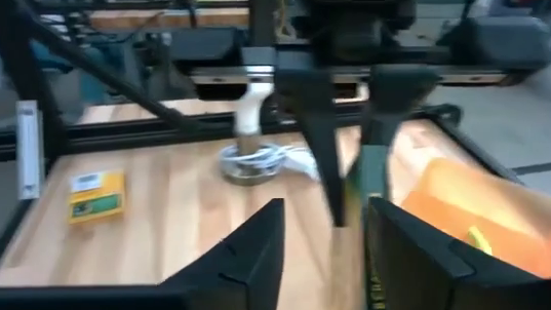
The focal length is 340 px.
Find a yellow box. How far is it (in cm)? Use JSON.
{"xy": [95, 200], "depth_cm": 47.9}
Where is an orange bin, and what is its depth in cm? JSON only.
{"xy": [463, 200], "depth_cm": 50.7}
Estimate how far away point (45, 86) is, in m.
0.515
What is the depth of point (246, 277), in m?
0.060
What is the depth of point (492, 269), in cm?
6.3
